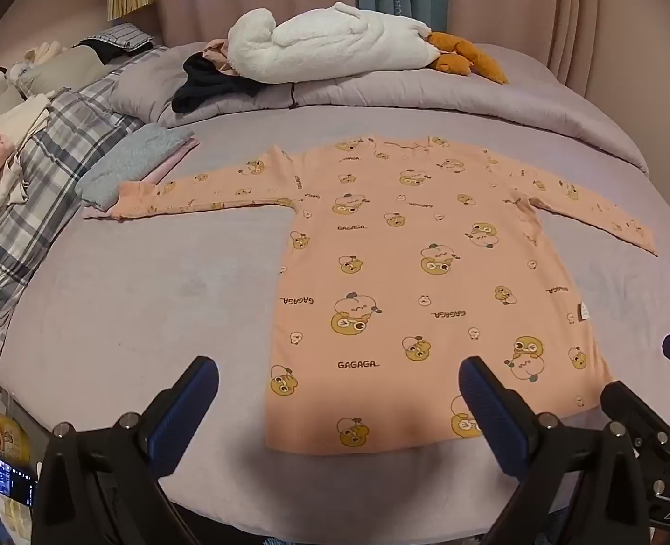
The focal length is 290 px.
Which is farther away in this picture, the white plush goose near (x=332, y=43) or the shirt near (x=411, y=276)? white plush goose
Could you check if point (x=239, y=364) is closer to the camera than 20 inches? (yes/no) Yes.
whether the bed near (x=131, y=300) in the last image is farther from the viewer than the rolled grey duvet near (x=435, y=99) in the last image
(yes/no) No.
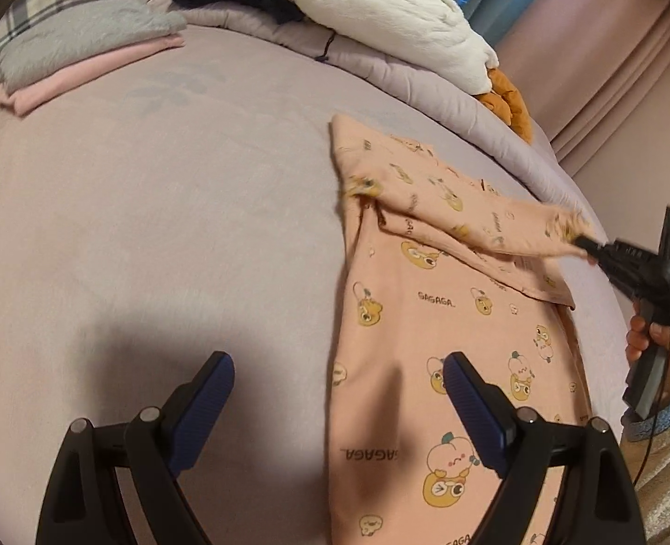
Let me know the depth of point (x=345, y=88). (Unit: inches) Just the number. 14.6
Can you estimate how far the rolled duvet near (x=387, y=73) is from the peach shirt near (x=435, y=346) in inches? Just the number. 18.6
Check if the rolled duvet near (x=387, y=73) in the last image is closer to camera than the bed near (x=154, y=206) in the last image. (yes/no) No.
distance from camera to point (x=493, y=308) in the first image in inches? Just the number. 10.1
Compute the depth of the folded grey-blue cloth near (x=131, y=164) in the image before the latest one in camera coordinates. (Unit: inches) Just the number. 16.9
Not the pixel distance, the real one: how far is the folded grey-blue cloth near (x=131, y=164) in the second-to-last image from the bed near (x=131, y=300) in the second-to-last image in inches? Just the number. 12.1
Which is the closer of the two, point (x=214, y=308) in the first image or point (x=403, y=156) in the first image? point (x=214, y=308) in the first image
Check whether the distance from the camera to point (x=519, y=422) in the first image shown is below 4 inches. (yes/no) Yes.
